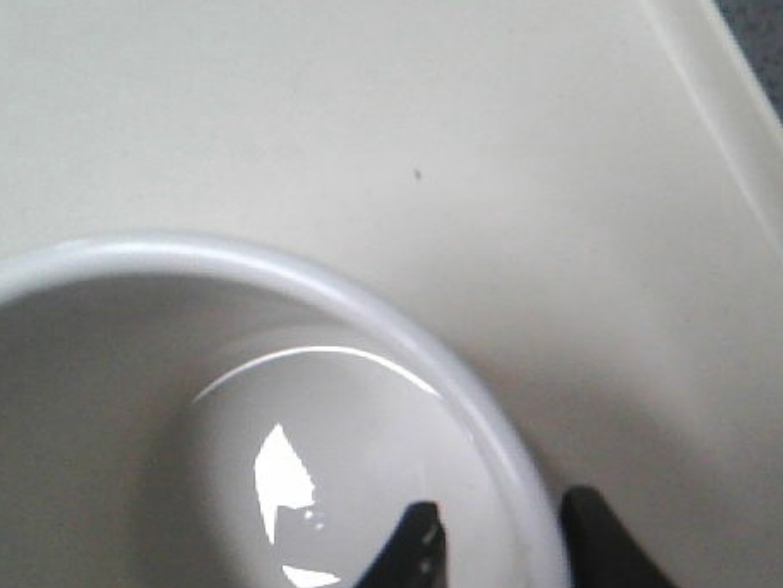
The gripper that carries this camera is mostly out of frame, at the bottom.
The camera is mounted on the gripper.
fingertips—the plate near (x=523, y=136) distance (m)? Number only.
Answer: 0.098
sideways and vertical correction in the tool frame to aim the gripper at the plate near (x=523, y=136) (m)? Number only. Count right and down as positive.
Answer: (0.002, -0.046)
